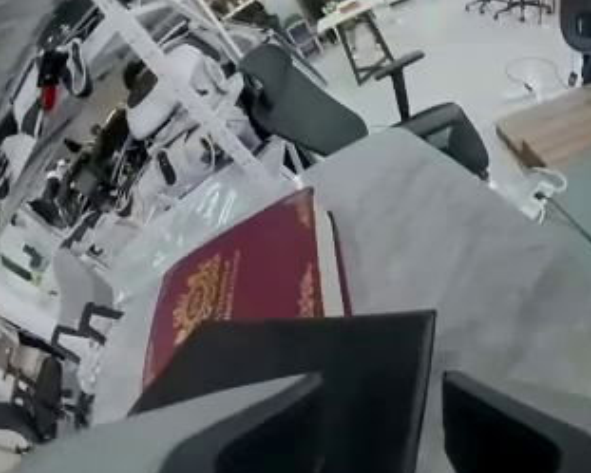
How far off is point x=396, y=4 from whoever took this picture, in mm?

4499

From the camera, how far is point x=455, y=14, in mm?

3015

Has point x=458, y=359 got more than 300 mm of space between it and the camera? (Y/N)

N

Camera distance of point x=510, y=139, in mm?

1226

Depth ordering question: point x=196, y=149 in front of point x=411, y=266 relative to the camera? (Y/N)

N

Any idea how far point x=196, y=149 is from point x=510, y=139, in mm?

1516

